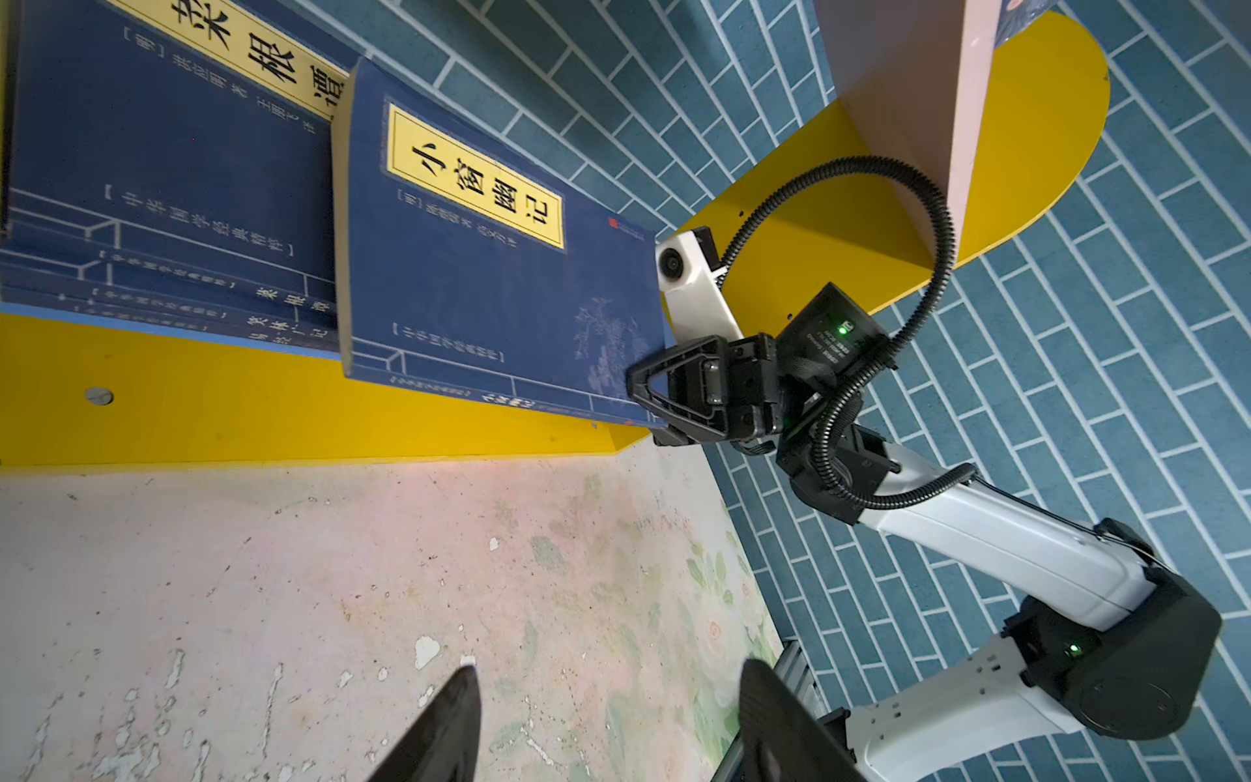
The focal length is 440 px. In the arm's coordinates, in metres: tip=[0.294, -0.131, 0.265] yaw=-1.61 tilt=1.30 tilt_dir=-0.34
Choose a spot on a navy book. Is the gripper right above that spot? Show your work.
Navy book: pixel (502, 291)
Where the gripper would land: (237, 768)
Offset right in the picture: about -0.021 m (measured in the arm's xy plane; from this camera angle, the point appears right of the landing spot)
Offset up in the picture: about 0.157 m
Picture right, in the arm's axes = (cos(yaw), sin(yaw)) = (cos(-1.61), sin(-1.61)) = (-0.039, -0.999)
Picture up, in the arm's axes = (-sin(yaw), cos(yaw)) = (0.999, -0.039)
Move = offset right * picture right + offset up * picture up = -0.021 * (-0.039, -0.999) + 0.157 * (0.999, -0.039) = (0.158, 0.015) m
Goal = tip + move = (0.294, -0.131) + (0.158, 0.015) = (0.452, -0.116) m
Length of the move = sqrt(0.158^2 + 0.015^2) = 0.159 m
Lined up (within 0.02 m)? 0.159 >= 0.02, so no
